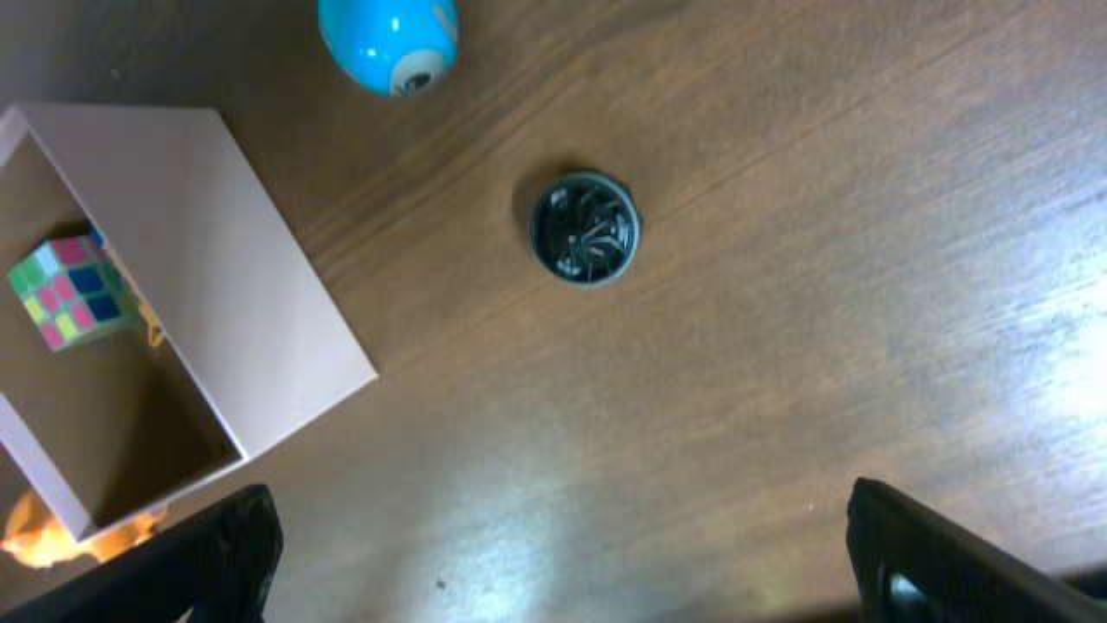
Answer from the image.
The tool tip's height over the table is 19.7cm.
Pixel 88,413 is 5.9cm above the table.
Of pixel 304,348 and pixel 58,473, pixel 304,348 is lower.
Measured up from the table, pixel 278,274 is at 3.0cm.
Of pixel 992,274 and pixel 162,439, pixel 992,274 is lower.
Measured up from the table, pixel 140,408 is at 3.0cm.
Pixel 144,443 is 4.1cm above the table.
